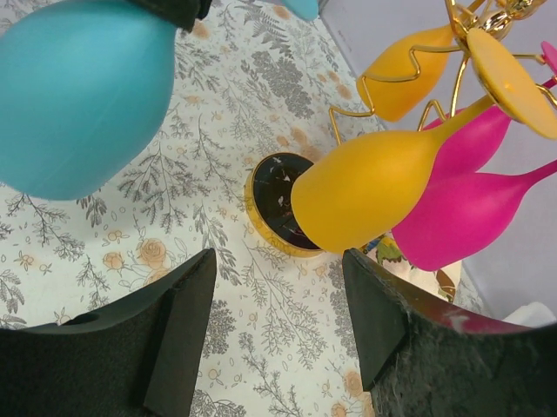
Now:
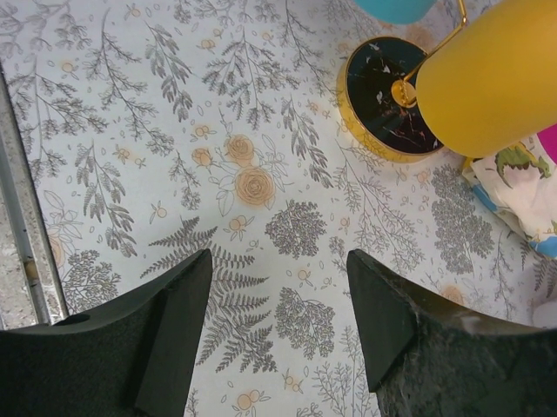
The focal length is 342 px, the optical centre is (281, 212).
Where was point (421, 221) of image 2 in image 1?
[322, 312]
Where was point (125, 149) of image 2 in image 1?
[29, 256]
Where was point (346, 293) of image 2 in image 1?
[257, 388]
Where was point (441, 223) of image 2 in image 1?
[339, 312]
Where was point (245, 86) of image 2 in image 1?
[160, 193]
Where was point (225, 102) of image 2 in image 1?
[140, 208]
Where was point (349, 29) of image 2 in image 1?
[253, 146]
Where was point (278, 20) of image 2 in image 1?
[191, 137]
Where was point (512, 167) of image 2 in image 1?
[389, 260]
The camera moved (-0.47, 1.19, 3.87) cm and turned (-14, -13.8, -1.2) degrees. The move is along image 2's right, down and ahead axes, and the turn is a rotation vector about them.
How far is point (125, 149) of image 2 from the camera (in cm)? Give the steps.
In image 1: (29, 256)
Lens distortion: small
Corrected for the turn = (29, 256) rotated by (14, 13.8, 1.2) degrees = (139, 168)
Parallax in y = 168 − 149 = 19 px
Pixels from centre = 168 − 212 = -44 px
Depth = (focal length × move down − pixels from centre × move ahead) ÷ parallax = (342 × 1.19 − (-44) × 3.87) ÷ 19 = (406.98 − (-170.28)) ÷ 19 = 577.26 ÷ 19 = 30.4 cm
